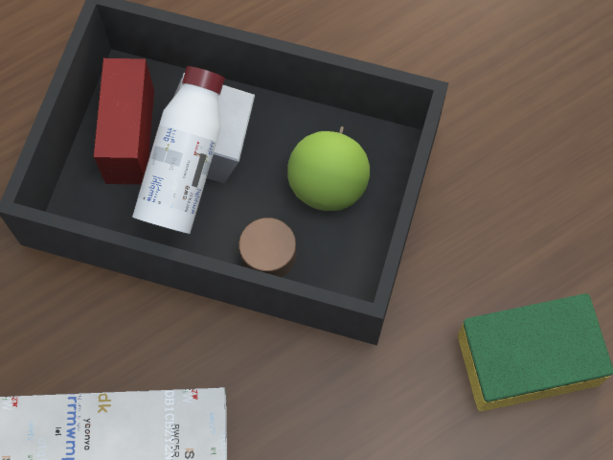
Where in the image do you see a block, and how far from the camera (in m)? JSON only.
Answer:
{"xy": [124, 121], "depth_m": 0.876}

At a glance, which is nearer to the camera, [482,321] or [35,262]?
[482,321]

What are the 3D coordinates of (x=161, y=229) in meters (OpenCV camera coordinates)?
(-0.118, 0.000, 0.901)

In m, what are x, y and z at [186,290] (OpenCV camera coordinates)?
(-0.096, 0.049, 0.882)

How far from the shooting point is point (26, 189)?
85.1cm

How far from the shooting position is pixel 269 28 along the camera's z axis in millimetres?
971

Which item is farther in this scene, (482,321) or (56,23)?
(56,23)

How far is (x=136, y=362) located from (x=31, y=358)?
83mm

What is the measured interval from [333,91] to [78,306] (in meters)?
0.271

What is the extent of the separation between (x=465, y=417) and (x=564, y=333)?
0.324ft

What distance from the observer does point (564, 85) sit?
95.0 cm

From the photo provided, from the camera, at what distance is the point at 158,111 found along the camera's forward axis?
939mm

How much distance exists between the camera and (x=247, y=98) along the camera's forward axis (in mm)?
875

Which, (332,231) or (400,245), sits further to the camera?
(332,231)

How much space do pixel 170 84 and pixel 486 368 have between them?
361mm

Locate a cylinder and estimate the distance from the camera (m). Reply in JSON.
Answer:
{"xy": [268, 246], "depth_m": 0.869}

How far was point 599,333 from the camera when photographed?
83.0 centimetres

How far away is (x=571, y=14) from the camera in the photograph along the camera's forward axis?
3.197 feet

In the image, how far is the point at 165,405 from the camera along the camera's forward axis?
0.835m
